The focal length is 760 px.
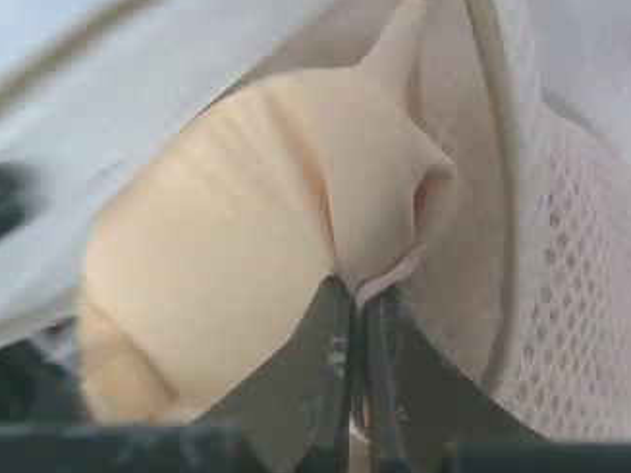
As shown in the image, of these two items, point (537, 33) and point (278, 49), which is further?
point (537, 33)

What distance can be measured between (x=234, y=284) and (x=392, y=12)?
0.063 m

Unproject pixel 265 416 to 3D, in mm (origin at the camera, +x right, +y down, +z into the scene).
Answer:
(-5, 19, 82)

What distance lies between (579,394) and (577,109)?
129mm

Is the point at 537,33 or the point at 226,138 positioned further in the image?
the point at 537,33

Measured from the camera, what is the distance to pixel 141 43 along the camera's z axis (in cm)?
12.0

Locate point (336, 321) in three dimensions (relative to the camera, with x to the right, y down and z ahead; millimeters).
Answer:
(3, 13, 115)

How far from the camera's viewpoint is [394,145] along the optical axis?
5.08 inches

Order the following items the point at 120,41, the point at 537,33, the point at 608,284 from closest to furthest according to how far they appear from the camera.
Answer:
the point at 120,41
the point at 608,284
the point at 537,33

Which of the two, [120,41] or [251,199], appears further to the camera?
[251,199]

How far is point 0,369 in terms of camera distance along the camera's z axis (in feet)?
1.189

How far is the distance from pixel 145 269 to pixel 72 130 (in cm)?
3.3

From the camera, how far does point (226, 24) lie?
0.421 ft

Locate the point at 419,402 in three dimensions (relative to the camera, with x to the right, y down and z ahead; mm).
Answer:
(12, 19, 85)

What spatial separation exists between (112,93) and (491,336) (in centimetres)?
8.0

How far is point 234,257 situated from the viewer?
14.4 centimetres

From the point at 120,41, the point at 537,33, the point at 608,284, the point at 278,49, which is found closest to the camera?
the point at 120,41

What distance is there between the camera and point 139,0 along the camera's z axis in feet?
0.386

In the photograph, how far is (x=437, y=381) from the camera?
0.301ft

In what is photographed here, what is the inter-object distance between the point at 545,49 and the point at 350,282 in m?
0.162

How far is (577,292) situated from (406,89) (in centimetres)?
6.0

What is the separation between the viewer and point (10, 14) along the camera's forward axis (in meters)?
0.334

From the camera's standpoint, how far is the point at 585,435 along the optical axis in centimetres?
15.7
